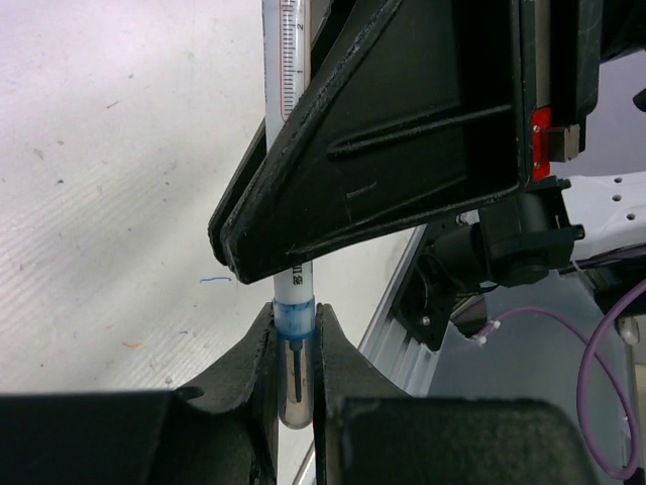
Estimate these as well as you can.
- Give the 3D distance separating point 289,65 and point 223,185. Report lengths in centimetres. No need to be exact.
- Close to 24 centimetres.
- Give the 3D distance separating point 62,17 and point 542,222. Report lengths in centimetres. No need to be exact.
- Close to 40 centimetres.
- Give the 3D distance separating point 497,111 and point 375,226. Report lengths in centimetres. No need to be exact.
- Close to 4 centimetres.
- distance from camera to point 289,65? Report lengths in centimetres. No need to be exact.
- Around 9 centimetres.
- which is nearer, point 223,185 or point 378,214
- Point 378,214 is the nearer one.
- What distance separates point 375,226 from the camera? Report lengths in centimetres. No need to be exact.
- It's roughly 10 centimetres from the lens.
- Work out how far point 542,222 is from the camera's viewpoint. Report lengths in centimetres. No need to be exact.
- Estimated at 33 centimetres.
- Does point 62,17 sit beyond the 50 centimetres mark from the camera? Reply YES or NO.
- NO
